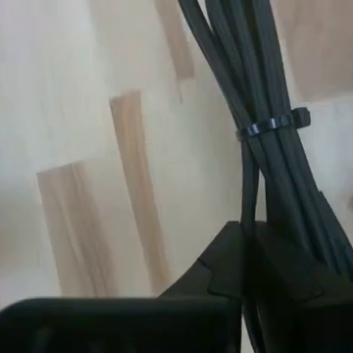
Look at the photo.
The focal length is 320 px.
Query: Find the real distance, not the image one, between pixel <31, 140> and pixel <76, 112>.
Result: 27 millimetres.
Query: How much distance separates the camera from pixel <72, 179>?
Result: 161 millimetres.
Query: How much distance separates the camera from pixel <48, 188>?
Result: 163 millimetres.
